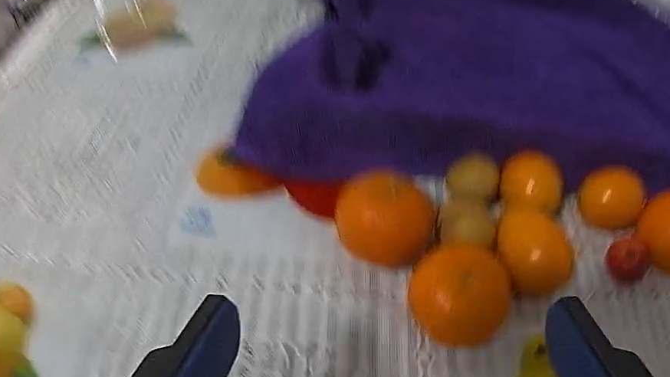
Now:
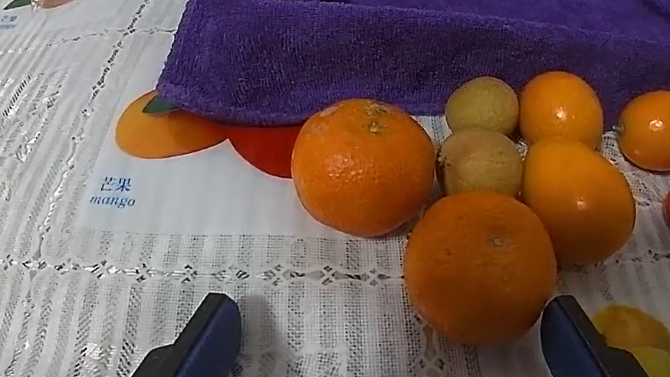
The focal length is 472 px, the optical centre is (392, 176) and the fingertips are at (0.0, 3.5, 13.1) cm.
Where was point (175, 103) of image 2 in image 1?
[245, 159]
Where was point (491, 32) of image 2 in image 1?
[482, 122]
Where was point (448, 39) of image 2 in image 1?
[451, 124]
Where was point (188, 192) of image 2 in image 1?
[255, 226]
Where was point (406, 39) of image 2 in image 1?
[419, 124]
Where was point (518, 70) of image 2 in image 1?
[503, 144]
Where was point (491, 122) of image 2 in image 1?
[477, 192]
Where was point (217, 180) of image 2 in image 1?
[277, 218]
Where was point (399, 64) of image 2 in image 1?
[413, 142]
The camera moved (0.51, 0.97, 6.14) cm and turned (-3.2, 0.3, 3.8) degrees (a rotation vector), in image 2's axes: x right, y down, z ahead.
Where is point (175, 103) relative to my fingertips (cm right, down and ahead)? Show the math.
Same point in image 1: (245, 159)
Lens distortion: too large to triangulate
Estimated depth ≈ 14.7 cm
Right of the camera ≈ -7.4 cm
Down from the camera ≈ -2.5 cm
From the fingertips = (right, down, depth) − fingertips = (-7.4, -2.5, 14.7) − (0.0, 3.5, 13.1) = (-7.4, -6.0, 1.6) cm
Between the fingers? no
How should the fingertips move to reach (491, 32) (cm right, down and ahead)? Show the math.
Same point in image 1: (482, 122)
Lens distortion: too large to triangulate
Estimated depth ≈ 15.4 cm
Right of the camera ≈ 3.4 cm
Down from the camera ≈ -4.9 cm
From the fingertips = (right, down, depth) − fingertips = (3.4, -4.9, 15.4) − (0.0, 3.5, 13.1) = (3.4, -8.4, 2.3) cm
Between the fingers? no
